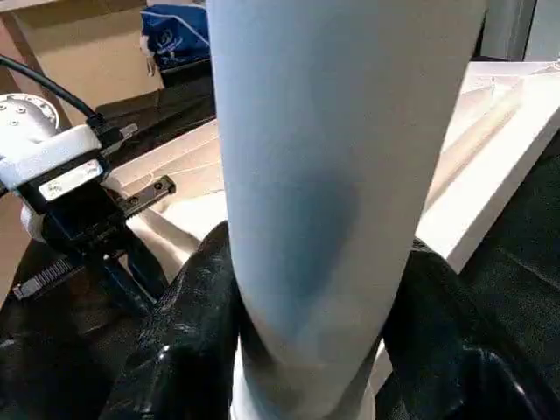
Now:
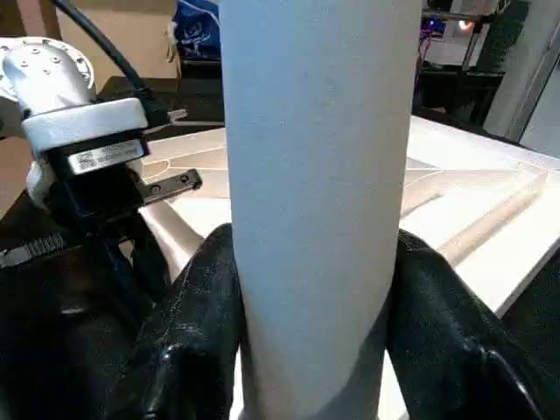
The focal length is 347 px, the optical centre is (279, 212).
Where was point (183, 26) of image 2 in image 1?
[154, 37]
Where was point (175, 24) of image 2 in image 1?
[146, 36]
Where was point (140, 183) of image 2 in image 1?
[120, 199]
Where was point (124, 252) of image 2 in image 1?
[123, 264]
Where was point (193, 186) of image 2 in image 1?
[169, 191]
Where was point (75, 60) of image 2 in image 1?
[39, 106]
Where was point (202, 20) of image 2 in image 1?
[170, 26]
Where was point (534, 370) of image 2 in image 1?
on the gripper
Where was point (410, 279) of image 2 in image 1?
on the gripper
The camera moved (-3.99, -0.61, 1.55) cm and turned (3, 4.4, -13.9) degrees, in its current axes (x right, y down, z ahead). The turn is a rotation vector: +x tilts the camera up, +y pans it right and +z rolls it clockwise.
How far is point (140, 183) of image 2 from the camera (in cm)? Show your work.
Match in image 1: (120, 199)
Lens distortion: small
Corrected for the turn = (120, 199) rotated by (-3, -4.4, 13.9) degrees = (93, 174)
Shift in x = 93 − 140 = -47 px
Pixels from centre = 93 − 279 = -186 px
Depth = (focal length × move right − pixels from centre × move ahead) / shift = (347 × (-3.99) − (-186) × 1.55) / (-47) = (-1384.53 − (-288.3)) / (-47) = -1096.23 / (-47) = 23.3 cm
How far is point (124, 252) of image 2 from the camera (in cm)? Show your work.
Match in image 1: (123, 264)
Lens distortion: small
Corrected for the turn = (123, 264) rotated by (-3, -4.4, 13.9) degrees = (78, 241)
Shift in x = 78 − 124 = -46 px
Pixels from centre = 78 − 279 = -201 px
Depth = (focal length × move right − pixels from centre × move ahead) / shift = (347 × (-3.99) − (-201) × 1.55) / (-46) = (-1384.53 − (-311.55)) / (-46) = -1072.98 / (-46) = 23.3 cm
